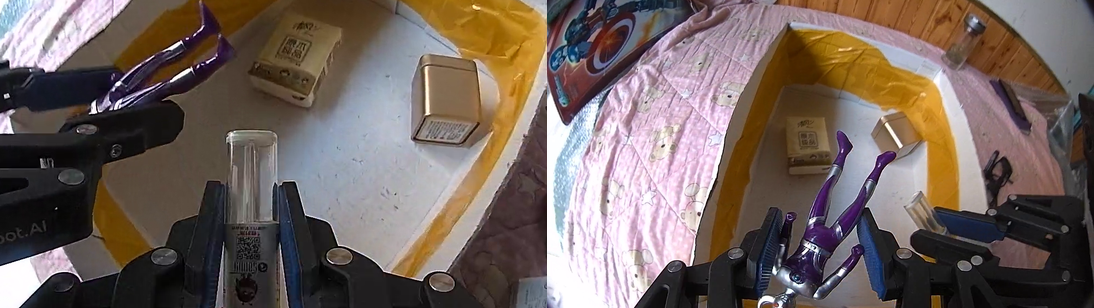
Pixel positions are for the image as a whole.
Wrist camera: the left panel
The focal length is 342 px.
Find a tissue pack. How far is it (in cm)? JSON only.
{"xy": [297, 59], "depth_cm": 26.6}
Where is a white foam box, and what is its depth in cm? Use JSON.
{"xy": [520, 116], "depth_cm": 12.1}
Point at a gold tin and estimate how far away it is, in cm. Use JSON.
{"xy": [448, 107], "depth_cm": 20.3}
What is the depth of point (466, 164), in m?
0.22
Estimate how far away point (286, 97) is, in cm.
27.2
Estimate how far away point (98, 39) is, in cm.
19.9
